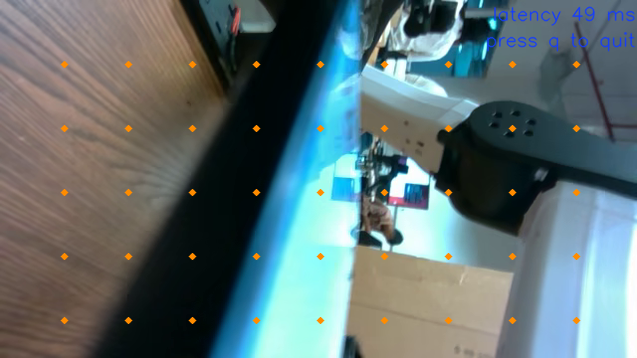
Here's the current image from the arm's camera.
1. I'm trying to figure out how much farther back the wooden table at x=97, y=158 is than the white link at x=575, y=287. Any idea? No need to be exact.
108 mm
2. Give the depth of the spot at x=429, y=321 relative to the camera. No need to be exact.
743 mm
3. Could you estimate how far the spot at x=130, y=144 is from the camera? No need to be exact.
328 mm
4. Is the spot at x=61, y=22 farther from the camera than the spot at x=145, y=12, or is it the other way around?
the spot at x=145, y=12
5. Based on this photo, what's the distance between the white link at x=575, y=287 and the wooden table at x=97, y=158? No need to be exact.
379 mm
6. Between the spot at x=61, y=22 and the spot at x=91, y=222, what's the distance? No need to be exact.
170 mm
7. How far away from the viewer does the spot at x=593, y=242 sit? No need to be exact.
199 mm
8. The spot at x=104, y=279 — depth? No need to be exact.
316 mm
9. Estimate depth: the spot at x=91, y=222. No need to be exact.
295 mm
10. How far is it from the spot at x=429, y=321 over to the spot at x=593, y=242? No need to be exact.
620 mm
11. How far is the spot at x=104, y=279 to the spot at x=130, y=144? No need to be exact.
137 mm
